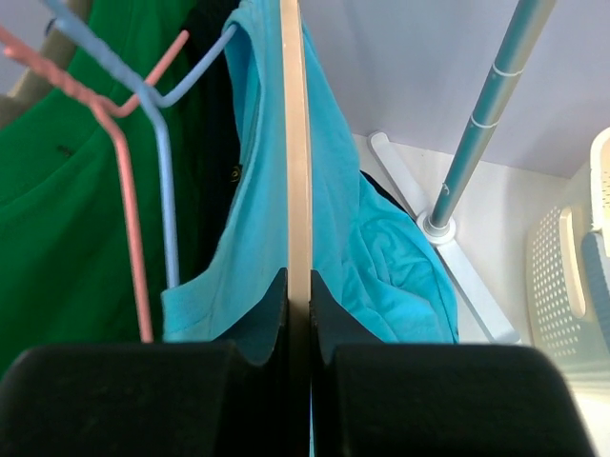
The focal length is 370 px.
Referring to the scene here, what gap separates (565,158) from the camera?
0.518 m

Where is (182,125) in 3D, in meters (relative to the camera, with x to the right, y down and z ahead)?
(-0.068, -0.058, 0.202)

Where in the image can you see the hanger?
[166,181]

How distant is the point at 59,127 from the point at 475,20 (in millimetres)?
412

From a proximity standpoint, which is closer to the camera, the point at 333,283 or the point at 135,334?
the point at 135,334

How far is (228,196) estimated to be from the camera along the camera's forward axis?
0.710 ft

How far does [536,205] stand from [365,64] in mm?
320

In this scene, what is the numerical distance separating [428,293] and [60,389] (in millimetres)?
488

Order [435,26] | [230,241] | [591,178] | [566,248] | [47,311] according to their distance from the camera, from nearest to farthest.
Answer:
[47,311] → [230,241] → [591,178] → [566,248] → [435,26]

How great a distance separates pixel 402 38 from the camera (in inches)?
17.19

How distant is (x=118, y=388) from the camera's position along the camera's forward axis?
0.032 metres

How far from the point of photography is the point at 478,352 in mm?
35

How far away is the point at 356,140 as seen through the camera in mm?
620

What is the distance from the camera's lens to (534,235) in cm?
48.7

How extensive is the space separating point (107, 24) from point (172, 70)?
34 millimetres

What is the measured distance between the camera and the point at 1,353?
0.119 metres

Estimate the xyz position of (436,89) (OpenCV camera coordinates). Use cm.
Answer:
(17.1, -18.8, 48.6)

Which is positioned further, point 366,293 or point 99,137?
point 366,293
